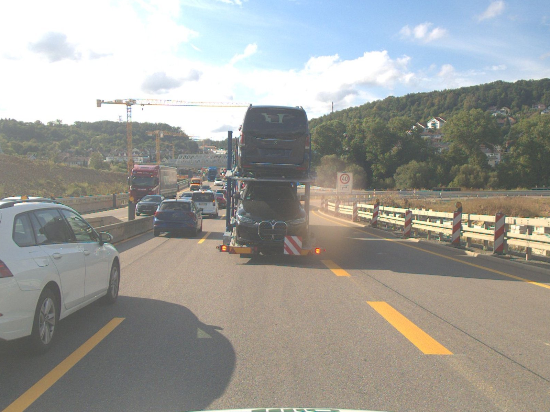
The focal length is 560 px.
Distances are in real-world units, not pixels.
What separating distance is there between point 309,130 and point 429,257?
514 centimetres

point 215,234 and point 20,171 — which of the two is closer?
point 215,234

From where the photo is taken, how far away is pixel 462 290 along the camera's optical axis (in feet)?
33.1

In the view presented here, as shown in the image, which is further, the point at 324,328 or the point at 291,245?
the point at 291,245

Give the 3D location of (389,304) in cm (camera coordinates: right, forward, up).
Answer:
(175, 850, -143)

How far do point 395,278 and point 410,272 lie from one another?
1.18m

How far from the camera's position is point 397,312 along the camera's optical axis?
7852mm

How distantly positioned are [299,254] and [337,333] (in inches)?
262

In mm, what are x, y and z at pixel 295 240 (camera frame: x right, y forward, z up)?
(492, 13298, -782)

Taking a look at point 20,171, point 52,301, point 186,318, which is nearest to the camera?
point 52,301

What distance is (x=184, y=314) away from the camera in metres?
7.52

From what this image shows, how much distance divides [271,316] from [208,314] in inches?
33.9

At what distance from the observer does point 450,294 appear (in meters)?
9.52

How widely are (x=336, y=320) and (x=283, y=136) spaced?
7.16 metres

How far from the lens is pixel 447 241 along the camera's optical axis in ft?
71.0

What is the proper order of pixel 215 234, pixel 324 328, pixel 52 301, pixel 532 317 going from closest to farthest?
pixel 52 301 → pixel 324 328 → pixel 532 317 → pixel 215 234

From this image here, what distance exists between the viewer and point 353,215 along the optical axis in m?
35.0

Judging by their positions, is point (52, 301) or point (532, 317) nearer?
point (52, 301)

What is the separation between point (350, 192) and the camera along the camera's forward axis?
44.5 metres

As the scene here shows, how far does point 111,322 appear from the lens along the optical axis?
695cm

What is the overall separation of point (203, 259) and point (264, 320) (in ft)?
24.2

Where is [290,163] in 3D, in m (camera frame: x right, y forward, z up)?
(0.39, 13.94, 1.01)

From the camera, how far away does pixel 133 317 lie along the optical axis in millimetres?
7227
